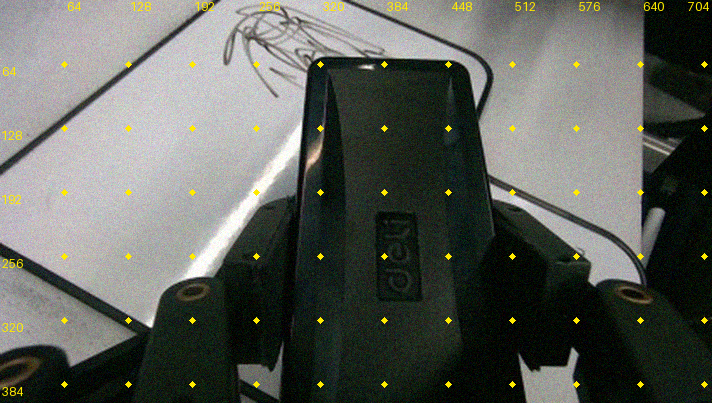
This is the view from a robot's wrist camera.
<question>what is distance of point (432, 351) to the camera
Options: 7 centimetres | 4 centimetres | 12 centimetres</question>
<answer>7 centimetres</answer>
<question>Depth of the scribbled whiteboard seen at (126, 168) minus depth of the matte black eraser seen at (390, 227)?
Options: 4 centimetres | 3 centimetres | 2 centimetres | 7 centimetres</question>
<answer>7 centimetres</answer>
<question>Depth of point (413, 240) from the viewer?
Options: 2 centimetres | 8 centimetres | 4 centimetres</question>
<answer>8 centimetres</answer>
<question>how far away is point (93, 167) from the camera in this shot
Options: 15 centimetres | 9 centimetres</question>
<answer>15 centimetres</answer>
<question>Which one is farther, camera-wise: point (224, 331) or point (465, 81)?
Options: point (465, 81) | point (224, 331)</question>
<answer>point (465, 81)</answer>
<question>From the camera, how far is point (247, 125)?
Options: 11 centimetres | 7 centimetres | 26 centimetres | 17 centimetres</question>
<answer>17 centimetres</answer>
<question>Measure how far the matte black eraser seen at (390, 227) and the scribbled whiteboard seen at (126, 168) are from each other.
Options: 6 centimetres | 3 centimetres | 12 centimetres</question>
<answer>12 centimetres</answer>
